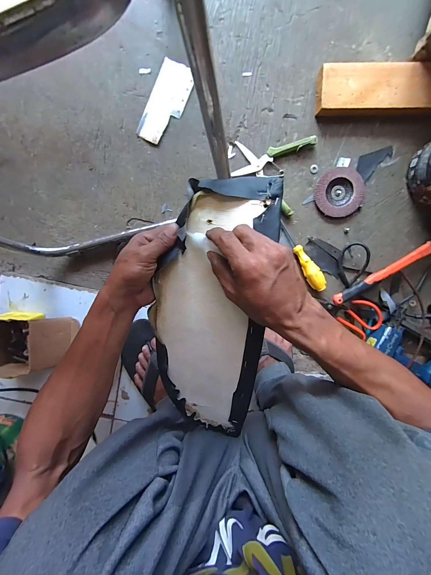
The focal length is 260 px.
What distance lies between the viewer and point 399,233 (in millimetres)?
552

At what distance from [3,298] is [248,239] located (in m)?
0.60

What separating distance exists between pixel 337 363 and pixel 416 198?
0.46 m

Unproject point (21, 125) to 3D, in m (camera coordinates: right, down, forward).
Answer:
(-0.403, -0.337, 0.538)

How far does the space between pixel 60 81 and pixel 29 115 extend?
0.10 meters

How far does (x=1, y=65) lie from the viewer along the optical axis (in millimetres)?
159

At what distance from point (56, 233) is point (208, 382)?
1.519 ft

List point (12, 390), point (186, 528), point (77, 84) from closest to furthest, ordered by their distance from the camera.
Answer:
point (186, 528), point (77, 84), point (12, 390)

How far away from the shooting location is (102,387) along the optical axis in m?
0.35

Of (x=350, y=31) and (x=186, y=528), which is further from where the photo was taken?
(x=350, y=31)

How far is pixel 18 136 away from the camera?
54.2cm

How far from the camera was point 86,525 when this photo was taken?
199mm

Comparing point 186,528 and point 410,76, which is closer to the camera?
point 186,528

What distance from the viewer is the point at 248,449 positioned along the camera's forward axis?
0.40m

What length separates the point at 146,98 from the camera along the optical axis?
1.724ft

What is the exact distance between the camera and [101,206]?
561 mm

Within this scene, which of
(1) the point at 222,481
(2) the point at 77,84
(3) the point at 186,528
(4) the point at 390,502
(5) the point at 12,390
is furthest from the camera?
(5) the point at 12,390

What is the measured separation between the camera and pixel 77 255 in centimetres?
56.4

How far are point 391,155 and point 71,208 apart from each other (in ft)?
2.22

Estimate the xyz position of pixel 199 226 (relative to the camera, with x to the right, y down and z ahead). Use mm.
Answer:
(-21, -84, 355)

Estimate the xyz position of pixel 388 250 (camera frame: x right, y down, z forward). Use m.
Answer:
(0.373, -0.079, 0.559)

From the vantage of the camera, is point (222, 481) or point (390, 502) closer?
point (390, 502)

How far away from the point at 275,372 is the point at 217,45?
0.65 metres
